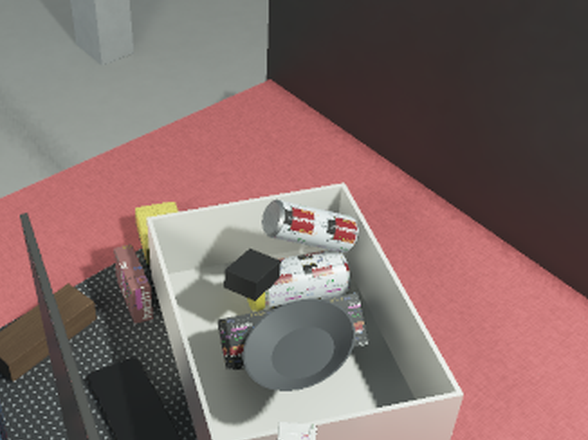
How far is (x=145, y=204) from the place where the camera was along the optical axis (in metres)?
1.486

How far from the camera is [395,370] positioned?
1252 millimetres

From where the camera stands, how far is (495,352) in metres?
1.292

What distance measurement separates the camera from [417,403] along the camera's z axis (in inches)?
42.11

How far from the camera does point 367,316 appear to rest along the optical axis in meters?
1.323

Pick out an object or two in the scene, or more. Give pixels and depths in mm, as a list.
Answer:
- jar (307,280): 1285 mm
- plate (298,345): 1159 mm

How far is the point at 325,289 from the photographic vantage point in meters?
1.296

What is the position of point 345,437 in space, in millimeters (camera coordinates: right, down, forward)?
(59, 258, 1071)

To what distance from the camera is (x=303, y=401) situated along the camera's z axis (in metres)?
1.204

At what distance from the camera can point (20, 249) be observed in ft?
4.565

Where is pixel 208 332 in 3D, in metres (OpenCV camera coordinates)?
(-0.123, 0.163, 1.282)
